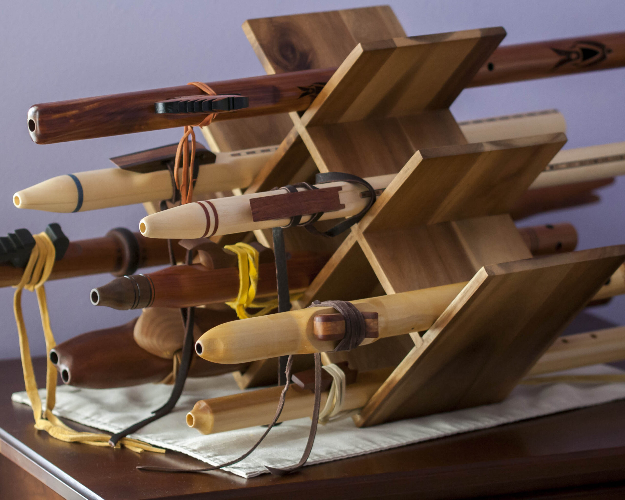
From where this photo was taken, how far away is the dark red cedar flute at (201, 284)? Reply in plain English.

35.3 inches.

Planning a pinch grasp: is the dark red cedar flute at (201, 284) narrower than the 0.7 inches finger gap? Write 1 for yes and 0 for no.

0

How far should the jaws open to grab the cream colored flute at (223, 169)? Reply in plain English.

I'd put it at 1.1 inches.

